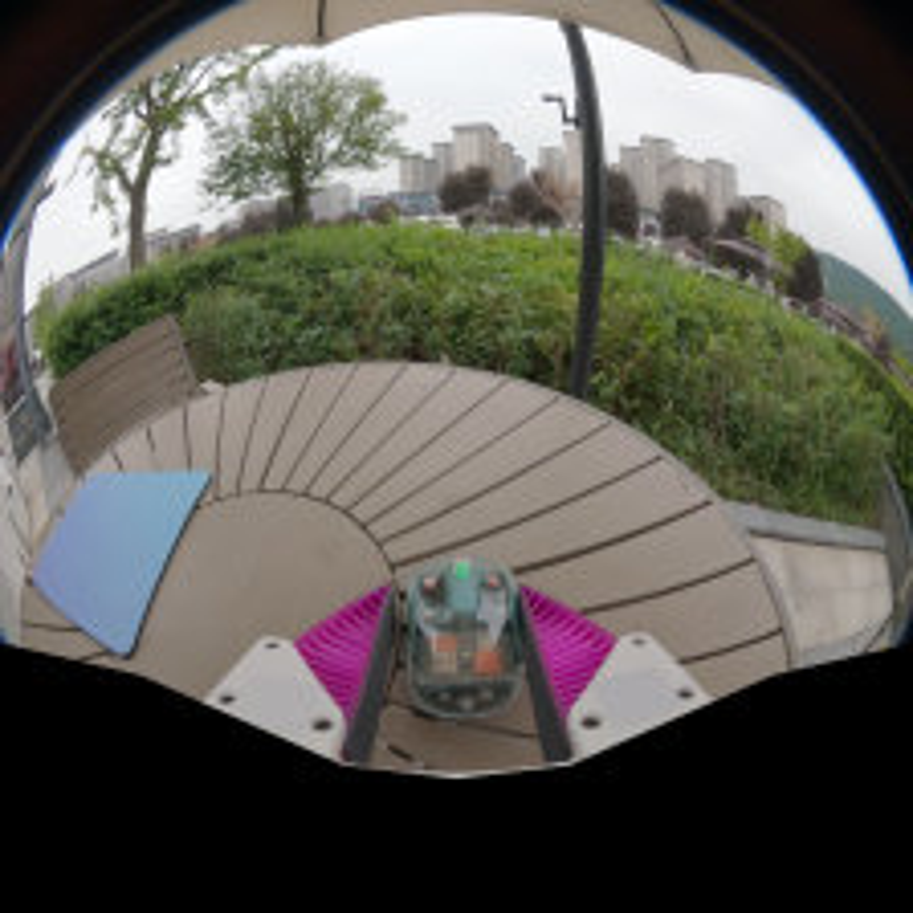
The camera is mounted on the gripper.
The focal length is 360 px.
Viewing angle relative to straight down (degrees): 53
